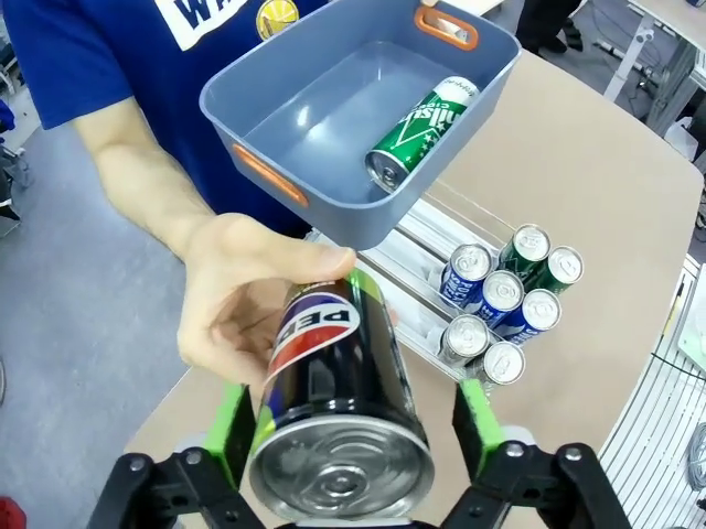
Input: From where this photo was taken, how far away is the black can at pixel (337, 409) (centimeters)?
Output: 10.4 cm
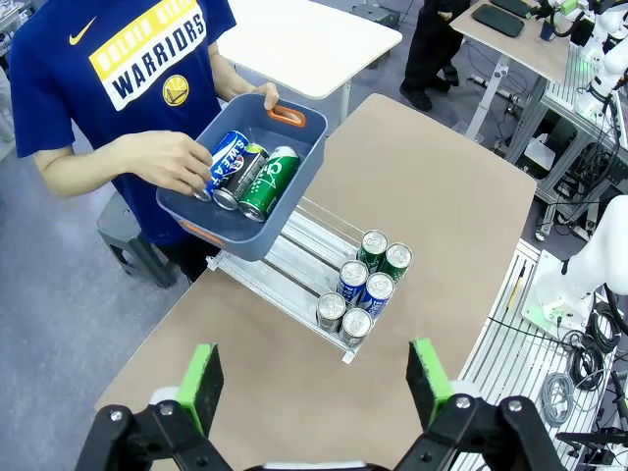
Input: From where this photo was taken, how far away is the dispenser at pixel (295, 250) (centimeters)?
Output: 80.1 cm
